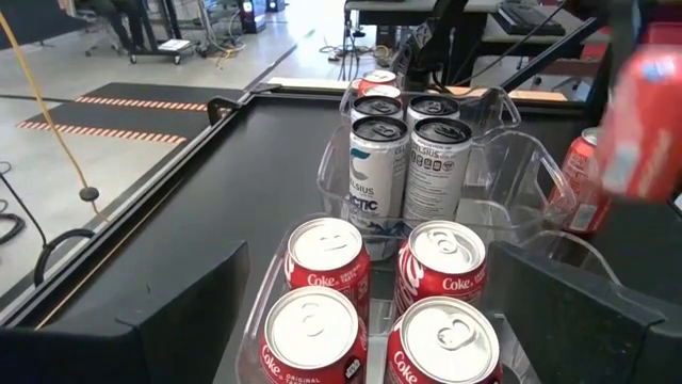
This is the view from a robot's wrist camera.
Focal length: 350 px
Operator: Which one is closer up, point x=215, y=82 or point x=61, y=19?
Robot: Point x=215, y=82
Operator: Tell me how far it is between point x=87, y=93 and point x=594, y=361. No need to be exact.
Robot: 14 ft
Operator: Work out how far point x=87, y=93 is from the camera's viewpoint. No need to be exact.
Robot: 11 ft
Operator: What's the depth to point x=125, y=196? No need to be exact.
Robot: 7 ft
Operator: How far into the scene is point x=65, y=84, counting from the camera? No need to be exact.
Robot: 12 ft
